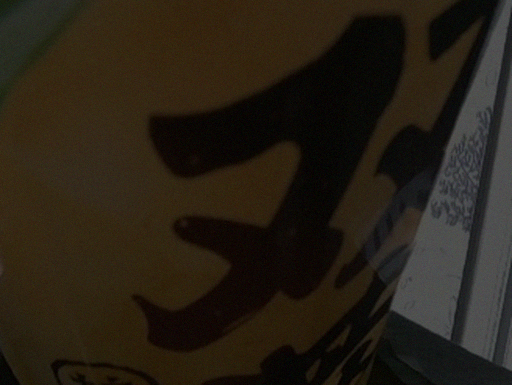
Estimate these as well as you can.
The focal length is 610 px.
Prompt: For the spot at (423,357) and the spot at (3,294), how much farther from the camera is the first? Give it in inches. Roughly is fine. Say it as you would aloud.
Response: one inch

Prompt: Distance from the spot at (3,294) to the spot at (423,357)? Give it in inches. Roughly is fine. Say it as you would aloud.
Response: two inches

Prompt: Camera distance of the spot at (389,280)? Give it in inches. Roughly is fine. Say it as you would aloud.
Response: three inches

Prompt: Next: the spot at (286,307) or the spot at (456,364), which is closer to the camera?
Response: the spot at (286,307)

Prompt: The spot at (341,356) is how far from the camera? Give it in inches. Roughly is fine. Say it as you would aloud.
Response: three inches

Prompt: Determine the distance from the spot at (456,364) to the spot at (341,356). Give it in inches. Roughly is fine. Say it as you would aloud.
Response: one inch

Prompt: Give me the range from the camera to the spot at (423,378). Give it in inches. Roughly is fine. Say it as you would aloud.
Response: three inches

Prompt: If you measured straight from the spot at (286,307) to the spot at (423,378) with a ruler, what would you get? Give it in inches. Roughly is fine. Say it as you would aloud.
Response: one inch

